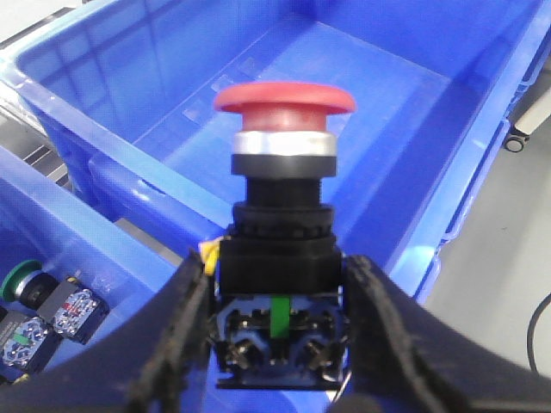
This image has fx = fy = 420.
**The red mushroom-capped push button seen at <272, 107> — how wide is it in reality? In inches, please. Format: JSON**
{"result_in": 0.5}

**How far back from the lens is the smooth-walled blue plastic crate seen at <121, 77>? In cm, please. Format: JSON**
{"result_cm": 39.4}

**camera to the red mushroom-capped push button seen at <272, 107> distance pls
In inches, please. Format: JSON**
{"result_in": 4.2}

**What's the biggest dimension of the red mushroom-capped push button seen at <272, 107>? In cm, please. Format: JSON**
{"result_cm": 3.7}

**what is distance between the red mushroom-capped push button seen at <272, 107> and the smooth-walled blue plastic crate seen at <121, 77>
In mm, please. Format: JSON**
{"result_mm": 331}

